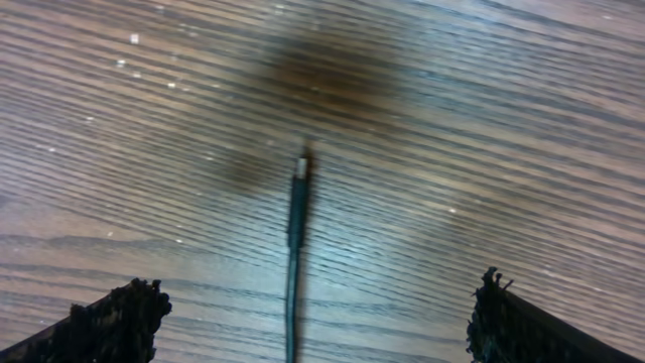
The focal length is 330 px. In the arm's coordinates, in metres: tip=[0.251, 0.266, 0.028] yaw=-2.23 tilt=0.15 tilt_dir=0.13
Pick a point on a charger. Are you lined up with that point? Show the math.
Charger: pixel (293, 277)
Spot straight below the gripper: (330, 237)
Error right in the picture ≈ -0.015 m
Error up in the picture ≈ -0.021 m
Picture right, in the arm's axes = (cos(yaw), sin(yaw)) = (cos(-2.23), sin(-2.23)) = (-0.612, -0.790)
Picture up, in the arm's axes = (-sin(yaw), cos(yaw)) = (0.790, -0.612)
Move = error right × picture right + error up × picture up = -0.015 × (-0.612, -0.790) + (-0.021) × (0.790, -0.612) = (-0.007, 0.025) m
New position = tip + move = (0.251, 0.266) + (-0.007, 0.025) = (0.244, 0.291) m
Distance to move = √((-0.007)² + 0.025²) = 0.026 m
Lined up (within 0.02 m)? 0.026 ≥ 0.02, so no
